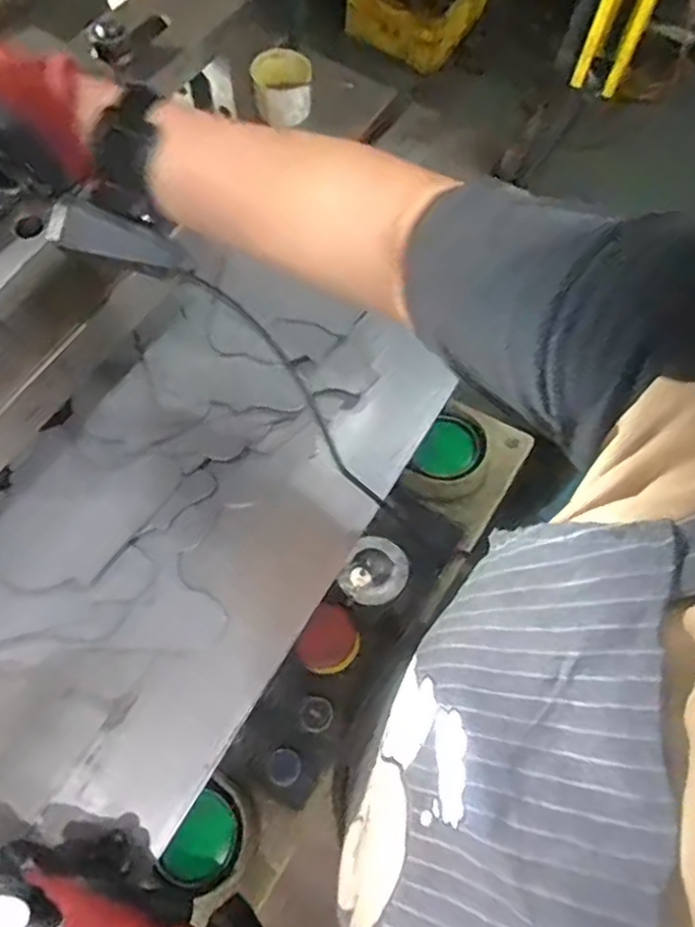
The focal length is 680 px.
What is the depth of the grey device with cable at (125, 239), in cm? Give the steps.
Opposite edges: (49, 217), (190, 264)
Actual size ≈ 8.8 cm
Size in pixels = √((190 - 49)² + (264 - 217)²) = 149 px
Distance = focal length × actual size / size in pixels = 680 × 8.8 / 149 = 40.2 cm
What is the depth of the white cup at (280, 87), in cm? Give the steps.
Opposite edges: (280, 47), (280, 128)
Actual size ≈ 9.0 cm
Size in pixels = 128 - 47 = 81 px
Distance = focal length × actual size / size in pixels = 680 × 9.0 / 81 = 75.6 cm
